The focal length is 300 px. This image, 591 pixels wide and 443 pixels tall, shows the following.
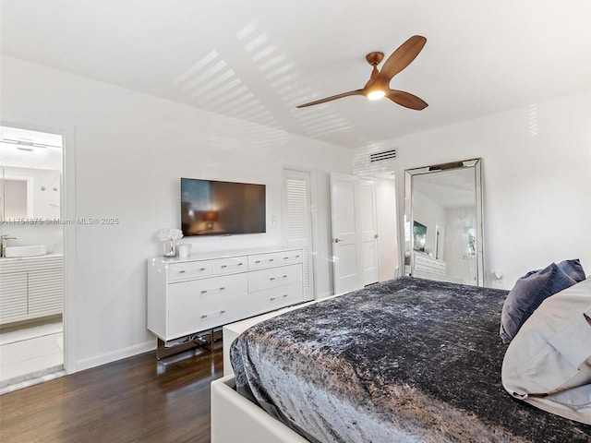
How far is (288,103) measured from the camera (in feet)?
10.6

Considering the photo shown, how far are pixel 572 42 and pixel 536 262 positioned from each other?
230cm

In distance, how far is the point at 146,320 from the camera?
9.56 feet

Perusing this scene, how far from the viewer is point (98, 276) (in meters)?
2.66

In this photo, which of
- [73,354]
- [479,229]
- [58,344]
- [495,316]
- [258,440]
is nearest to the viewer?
[258,440]

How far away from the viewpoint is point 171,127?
10.3 ft

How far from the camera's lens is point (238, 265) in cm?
310

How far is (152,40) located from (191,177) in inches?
56.7

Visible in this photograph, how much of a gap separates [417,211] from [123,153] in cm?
379

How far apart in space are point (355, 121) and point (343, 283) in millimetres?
2495

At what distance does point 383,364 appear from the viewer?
3.58 ft

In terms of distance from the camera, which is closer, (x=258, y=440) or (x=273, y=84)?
(x=258, y=440)

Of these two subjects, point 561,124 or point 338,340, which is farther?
point 561,124

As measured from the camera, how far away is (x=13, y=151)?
147 inches

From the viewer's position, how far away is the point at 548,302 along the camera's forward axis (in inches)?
37.3

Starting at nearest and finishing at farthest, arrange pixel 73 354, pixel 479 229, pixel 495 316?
pixel 495 316 < pixel 73 354 < pixel 479 229

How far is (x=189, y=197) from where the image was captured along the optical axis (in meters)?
3.15

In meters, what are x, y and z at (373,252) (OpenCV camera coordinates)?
(1.48, 0.59, 5.62)

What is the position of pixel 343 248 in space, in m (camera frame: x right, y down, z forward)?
(0.79, 0.44, 4.83)

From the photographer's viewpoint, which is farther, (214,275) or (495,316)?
(214,275)

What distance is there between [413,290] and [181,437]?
1.77 metres

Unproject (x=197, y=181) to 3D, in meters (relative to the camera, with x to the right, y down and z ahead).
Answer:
(-1.06, -0.43, 3.19)

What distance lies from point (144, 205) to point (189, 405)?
1.86 m
